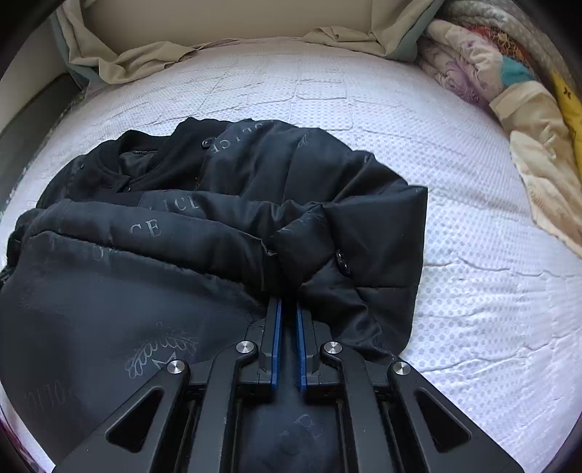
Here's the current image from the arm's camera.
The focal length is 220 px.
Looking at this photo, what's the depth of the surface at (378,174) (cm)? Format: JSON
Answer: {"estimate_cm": 13.9}
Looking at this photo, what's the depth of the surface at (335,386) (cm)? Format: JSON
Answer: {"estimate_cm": 6.3}
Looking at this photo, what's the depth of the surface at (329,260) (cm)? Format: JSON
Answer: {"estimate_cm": 11.0}
